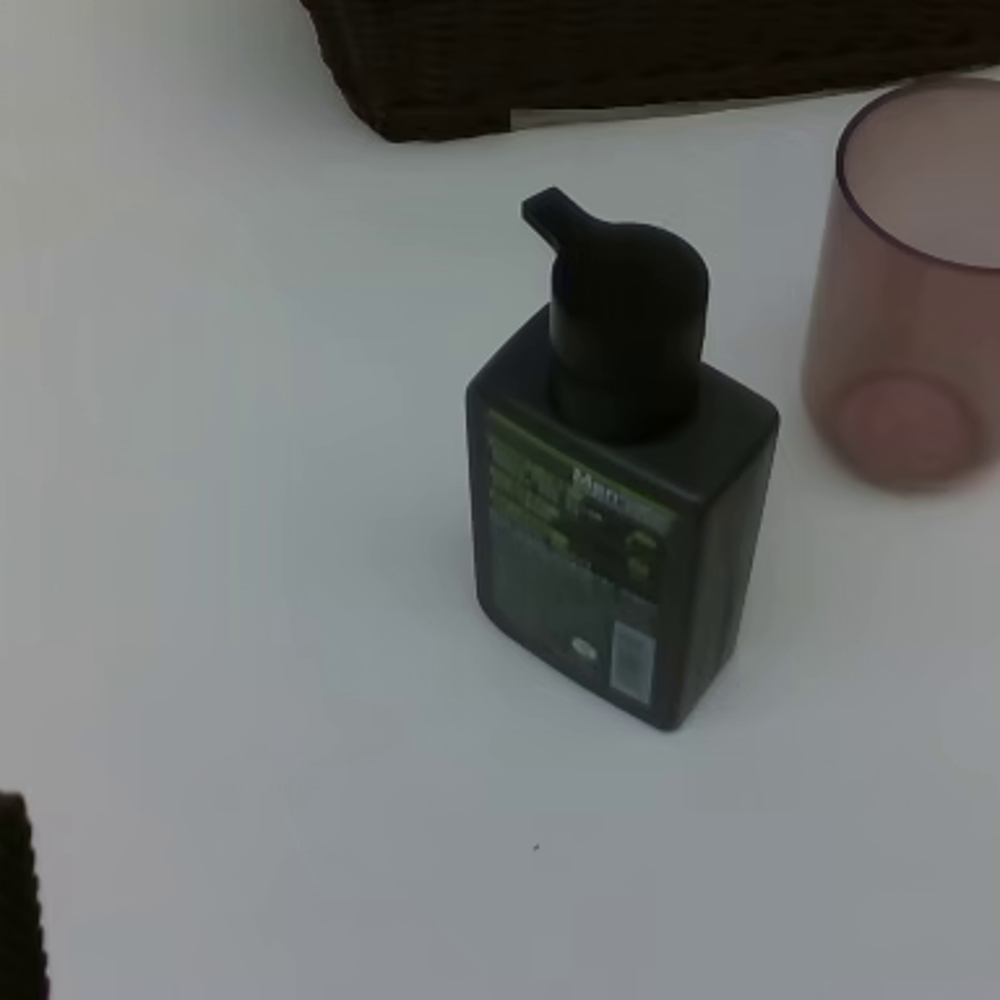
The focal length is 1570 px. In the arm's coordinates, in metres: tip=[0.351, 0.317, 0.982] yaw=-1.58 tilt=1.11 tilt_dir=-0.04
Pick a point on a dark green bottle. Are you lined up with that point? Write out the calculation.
Dark green bottle: at (618, 493)
Spot straight below the gripper: below the picture
Offset right in the picture: about 0.030 m
Offset up in the picture: about 0.148 m
Picture right, in the arm's axes = (cos(yaw), sin(yaw)) = (cos(-1.58), sin(-1.58)) = (-0.009, -1.000)
Picture up, in the arm's axes = (-sin(yaw), cos(yaw)) = (1.000, -0.009)
Move = offset right * picture right + offset up * picture up = 0.030 * (-0.009, -1.000) + 0.148 * (1.000, -0.009) = (0.148, -0.031) m
Goal = tip + move = (0.351, 0.317) + (0.148, -0.031) = (0.499, 0.286) m
Distance to move = sqrt(0.148^2 + (-0.031)^2) = 0.151 m
Lined up (within 0.02 m)? 0.151 >= 0.02, so no
